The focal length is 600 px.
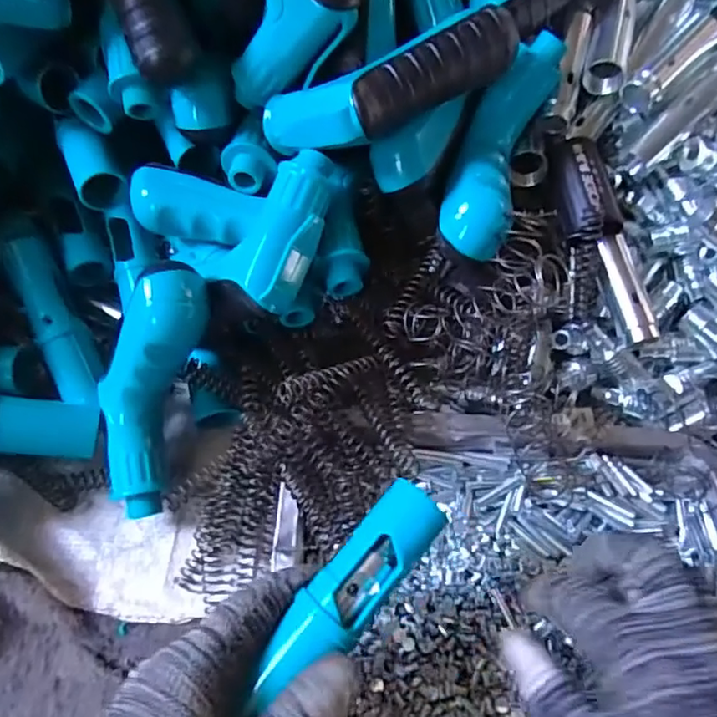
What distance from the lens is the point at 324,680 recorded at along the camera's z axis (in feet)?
0.72

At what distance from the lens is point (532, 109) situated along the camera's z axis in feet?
1.17

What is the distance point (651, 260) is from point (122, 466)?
1.149ft

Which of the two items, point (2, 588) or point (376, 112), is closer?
point (376, 112)

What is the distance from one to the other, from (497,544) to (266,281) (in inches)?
7.48

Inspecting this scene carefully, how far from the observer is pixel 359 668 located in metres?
0.30

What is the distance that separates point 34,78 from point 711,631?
448 millimetres

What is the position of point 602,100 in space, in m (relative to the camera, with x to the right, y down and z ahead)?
(0.154, -0.163, 0.376)

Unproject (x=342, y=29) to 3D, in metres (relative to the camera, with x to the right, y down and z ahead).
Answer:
(-0.008, -0.166, 0.301)

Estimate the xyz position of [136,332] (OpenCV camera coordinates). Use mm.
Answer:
(-110, -13, 296)

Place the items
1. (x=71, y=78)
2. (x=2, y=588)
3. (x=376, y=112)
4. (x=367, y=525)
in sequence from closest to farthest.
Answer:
(x=367, y=525)
(x=376, y=112)
(x=2, y=588)
(x=71, y=78)

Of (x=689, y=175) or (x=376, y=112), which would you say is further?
(x=689, y=175)

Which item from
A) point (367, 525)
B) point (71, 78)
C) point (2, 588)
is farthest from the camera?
point (71, 78)

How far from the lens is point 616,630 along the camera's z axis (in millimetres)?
234

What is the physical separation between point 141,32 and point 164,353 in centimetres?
16.1

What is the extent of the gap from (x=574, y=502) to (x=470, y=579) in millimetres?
74

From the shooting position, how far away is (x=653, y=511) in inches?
13.13

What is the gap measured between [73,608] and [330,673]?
17.3cm

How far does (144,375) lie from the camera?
0.31 meters

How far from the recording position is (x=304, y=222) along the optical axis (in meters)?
0.30

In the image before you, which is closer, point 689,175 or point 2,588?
point 2,588

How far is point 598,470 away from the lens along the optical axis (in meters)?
0.34

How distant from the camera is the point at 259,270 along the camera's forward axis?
296 millimetres
